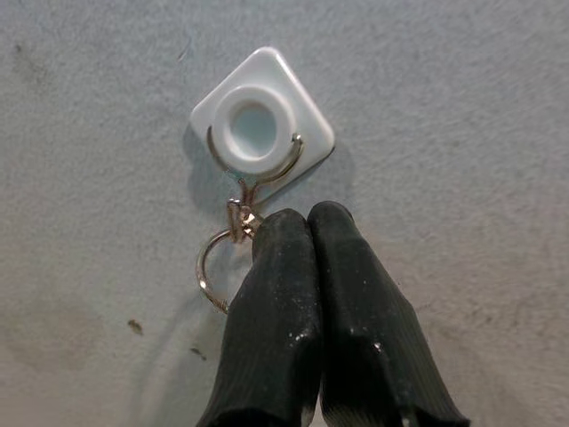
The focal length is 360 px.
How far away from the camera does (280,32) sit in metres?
0.111

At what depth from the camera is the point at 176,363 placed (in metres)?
0.162

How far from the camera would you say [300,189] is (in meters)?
0.121

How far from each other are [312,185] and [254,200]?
0.071 feet

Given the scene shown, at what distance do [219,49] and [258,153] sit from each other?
0.121ft

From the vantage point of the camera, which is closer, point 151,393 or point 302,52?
point 302,52

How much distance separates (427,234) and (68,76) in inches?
5.82

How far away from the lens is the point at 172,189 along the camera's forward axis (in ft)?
0.453

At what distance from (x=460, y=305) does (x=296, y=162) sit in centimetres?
6.9

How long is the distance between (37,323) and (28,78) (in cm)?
12.0

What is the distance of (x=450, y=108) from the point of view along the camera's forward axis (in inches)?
3.93

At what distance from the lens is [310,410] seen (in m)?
0.060

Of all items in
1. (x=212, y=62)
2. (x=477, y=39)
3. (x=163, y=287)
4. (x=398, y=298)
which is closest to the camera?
(x=398, y=298)

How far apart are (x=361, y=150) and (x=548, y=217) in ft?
0.180

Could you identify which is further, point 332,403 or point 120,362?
point 120,362

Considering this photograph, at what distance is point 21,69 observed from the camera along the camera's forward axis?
0.150 meters

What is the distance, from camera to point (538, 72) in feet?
0.300

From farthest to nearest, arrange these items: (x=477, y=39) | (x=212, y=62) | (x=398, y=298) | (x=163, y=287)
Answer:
(x=163, y=287) → (x=212, y=62) → (x=477, y=39) → (x=398, y=298)

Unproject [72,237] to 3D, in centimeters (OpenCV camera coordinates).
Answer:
(-9.5, 1.4, 16.3)

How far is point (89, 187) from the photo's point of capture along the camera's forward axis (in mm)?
154

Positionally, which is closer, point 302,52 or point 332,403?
point 332,403

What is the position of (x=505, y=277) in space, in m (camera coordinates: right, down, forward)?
(0.067, 0.021, 0.106)

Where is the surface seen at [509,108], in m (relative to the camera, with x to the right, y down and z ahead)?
(0.061, -0.026, 0.095)
